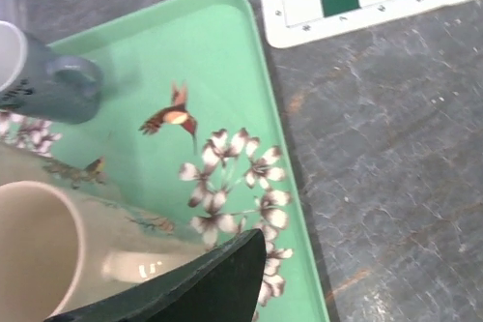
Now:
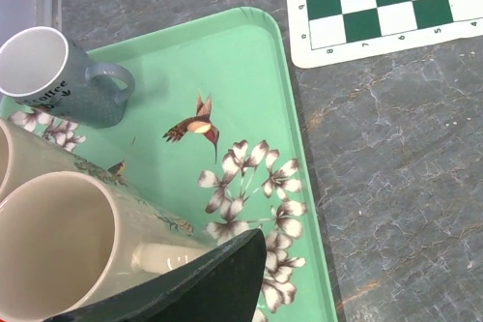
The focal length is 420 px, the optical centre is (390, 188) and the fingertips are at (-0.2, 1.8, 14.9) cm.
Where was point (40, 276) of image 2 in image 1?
[13, 286]
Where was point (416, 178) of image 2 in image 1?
[403, 160]
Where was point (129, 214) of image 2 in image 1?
[96, 222]
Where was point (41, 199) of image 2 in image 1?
[1, 211]
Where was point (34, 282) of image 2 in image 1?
[9, 290]
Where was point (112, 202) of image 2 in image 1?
[75, 212]
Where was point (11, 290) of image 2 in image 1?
out of view
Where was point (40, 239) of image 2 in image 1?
[9, 250]
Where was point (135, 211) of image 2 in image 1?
[102, 218]
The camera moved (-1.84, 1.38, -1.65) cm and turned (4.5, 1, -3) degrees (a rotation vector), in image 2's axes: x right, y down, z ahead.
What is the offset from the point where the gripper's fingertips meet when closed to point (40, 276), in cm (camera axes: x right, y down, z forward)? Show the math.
Same point in image 1: (13, 286)
Lens distortion: small
With the camera's turn undone = (13, 286) rotated by (-4.5, -1, 3) degrees = (-14, 302)
Shift in x = -14 - 40 = -54 px
Pixels from centre = -14 - 390 = -404 px
Depth = (focal length * move right - pixels from centre * move ahead) / shift = (420 * (-1.84) - (-404) * (-1.65)) / (-54) = (-772.8 - 666.6) / (-54) = -1439.4 / (-54) = 26.7 cm
Right of the camera ~ -22.6 cm
Down from the camera ~ 5.6 cm
From the fingertips = (right, down, depth) - fingertips = (-22.6, 5.6, 26.7) - (-0.2, 1.8, 14.9) = (-22.4, 3.8, 11.8) cm
Between the fingers? no
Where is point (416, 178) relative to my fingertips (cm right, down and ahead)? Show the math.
Same point in image 1: (403, 160)
Lens distortion: small
With the camera's turn undone = (403, 160) rotated by (-4.5, -1, 3) degrees = (396, 194)
Shift in x = 396 - 416 = -20 px
Pixels from centre = 396 - 390 = 6 px
Depth = (focal length * move right - pixels from centre * move ahead) / shift = (420 * (-1.84) - 6 * (-1.65)) / (-20) = (-772.8 - (-9.9)) / (-20) = -762.9 / (-20) = 38.1 cm
Right of the camera = (x - centre x) * depth / focal length = (416 - 390) * 38.1 / 420 = 2.4 cm
Down from the camera = (y - centre y) * depth / focal length = (178 - 188) * 38.1 / 420 = -0.9 cm
From the fingertips = (right, down, depth) - fingertips = (2.4, -0.9, 38.1) - (-0.2, 1.8, 14.9) = (2.6, -2.7, 23.2) cm
Between the fingers? no
